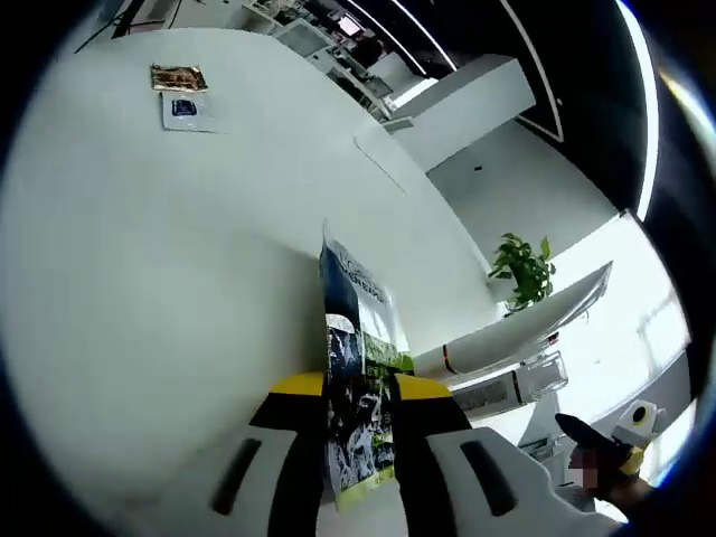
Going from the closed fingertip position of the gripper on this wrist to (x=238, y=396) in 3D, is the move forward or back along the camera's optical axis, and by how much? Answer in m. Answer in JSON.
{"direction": "back", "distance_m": 0.041}

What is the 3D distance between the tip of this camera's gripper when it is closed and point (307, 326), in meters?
0.036

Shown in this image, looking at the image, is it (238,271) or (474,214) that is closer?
(238,271)

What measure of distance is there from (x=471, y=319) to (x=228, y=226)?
18.01 inches

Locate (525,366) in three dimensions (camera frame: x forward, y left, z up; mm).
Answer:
(138, -124, -75)

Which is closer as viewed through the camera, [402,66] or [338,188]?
[338,188]

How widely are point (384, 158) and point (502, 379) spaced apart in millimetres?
523

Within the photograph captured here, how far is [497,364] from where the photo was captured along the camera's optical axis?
0.160 meters

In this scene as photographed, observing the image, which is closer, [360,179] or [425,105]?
[360,179]

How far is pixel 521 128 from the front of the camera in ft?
8.732

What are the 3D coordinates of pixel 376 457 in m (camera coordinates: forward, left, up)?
(0.100, -0.007, -0.104)

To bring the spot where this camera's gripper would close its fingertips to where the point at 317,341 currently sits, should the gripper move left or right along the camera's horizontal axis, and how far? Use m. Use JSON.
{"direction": "left", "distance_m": 0.025}

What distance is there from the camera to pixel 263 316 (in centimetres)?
11.6

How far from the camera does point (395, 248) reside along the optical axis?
298mm

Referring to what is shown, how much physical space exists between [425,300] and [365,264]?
4.60 inches

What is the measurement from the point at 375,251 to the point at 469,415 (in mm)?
185

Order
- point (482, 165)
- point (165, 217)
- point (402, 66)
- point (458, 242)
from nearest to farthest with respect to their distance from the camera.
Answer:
1. point (165, 217)
2. point (458, 242)
3. point (482, 165)
4. point (402, 66)

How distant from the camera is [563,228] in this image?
1.899 m

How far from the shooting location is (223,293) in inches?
4.05

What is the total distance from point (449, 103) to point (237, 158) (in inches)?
113.46

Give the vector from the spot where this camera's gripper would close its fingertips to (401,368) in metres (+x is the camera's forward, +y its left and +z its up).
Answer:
(0.041, -0.031, -0.025)

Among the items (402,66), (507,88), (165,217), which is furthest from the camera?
(402,66)

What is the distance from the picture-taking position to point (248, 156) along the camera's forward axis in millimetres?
163

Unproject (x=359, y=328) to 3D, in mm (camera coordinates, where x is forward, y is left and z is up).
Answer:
(135, 2, -35)

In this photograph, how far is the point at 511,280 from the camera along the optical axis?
864mm

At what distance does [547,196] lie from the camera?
6.977ft
